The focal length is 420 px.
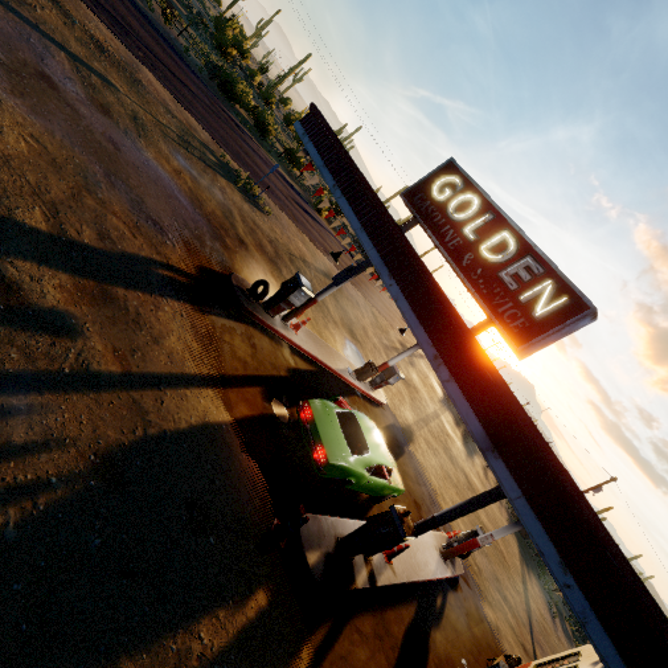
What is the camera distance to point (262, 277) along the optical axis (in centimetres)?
1516

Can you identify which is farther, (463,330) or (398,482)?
(398,482)

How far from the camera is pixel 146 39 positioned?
18593mm

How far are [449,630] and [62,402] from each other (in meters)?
12.5

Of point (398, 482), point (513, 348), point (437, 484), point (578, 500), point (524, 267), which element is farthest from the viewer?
point (437, 484)

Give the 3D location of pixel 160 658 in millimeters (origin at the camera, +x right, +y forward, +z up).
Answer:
(-1978, 4686, -3681)

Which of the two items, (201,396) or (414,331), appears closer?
(414,331)

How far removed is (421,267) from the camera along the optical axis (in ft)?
25.1

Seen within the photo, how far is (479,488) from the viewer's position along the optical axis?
3000 centimetres

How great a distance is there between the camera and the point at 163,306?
28.1 ft

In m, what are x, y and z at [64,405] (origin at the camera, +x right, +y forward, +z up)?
(-3.57, 5.32, -0.94)

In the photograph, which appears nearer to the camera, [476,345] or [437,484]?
[476,345]

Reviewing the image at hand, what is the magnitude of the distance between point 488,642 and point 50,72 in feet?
70.4

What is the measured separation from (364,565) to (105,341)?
740 centimetres

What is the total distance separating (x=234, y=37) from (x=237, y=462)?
5821cm

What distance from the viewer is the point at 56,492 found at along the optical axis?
464 centimetres

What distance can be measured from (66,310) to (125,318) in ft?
3.85

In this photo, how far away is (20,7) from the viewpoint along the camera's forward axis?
33.3ft

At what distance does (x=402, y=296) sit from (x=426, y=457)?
16834 mm

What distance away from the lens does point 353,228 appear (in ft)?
29.3

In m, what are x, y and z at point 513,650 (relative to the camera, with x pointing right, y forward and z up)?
(6.84, 16.95, -12.13)

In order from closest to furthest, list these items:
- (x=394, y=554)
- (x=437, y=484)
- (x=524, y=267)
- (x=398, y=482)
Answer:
1. (x=524, y=267)
2. (x=394, y=554)
3. (x=398, y=482)
4. (x=437, y=484)

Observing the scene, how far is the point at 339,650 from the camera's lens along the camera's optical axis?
7575mm
